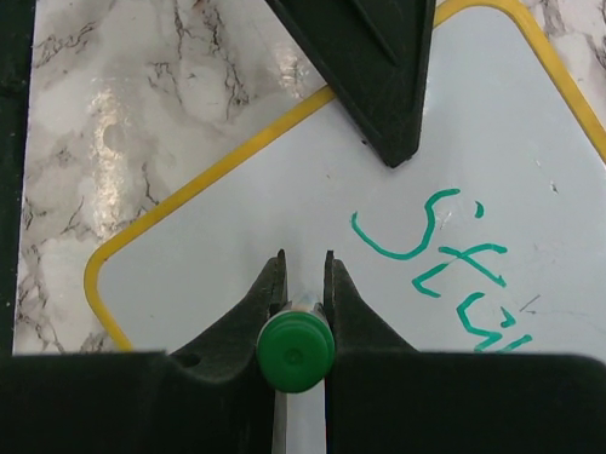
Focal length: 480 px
In this image, which is closer: the spot at (x=359, y=216) or the spot at (x=35, y=76)? Answer: The spot at (x=359, y=216) is closer.
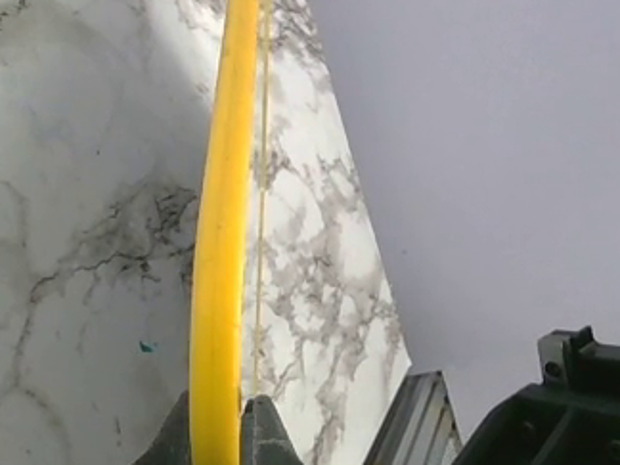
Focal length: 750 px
In this image, which is closer: the spot at (x=33, y=293) or the spot at (x=121, y=108)? Answer: The spot at (x=33, y=293) is closer.
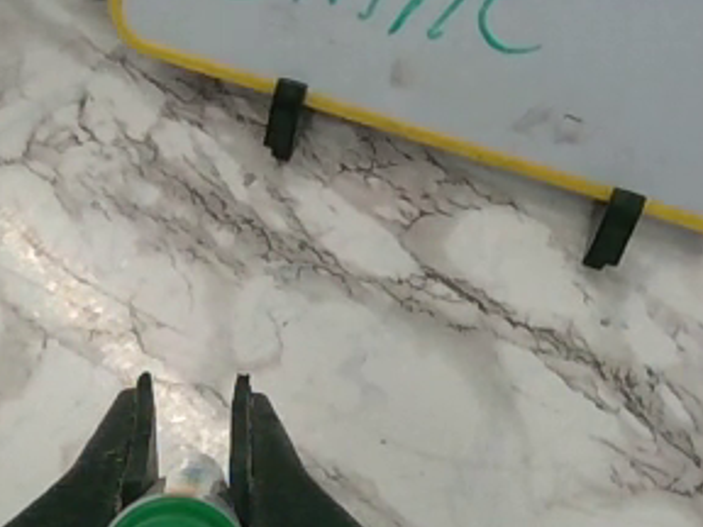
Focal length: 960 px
In this image, which is closer: the spot at (x=472, y=518) or the spot at (x=32, y=152)? Answer: The spot at (x=472, y=518) is closer.
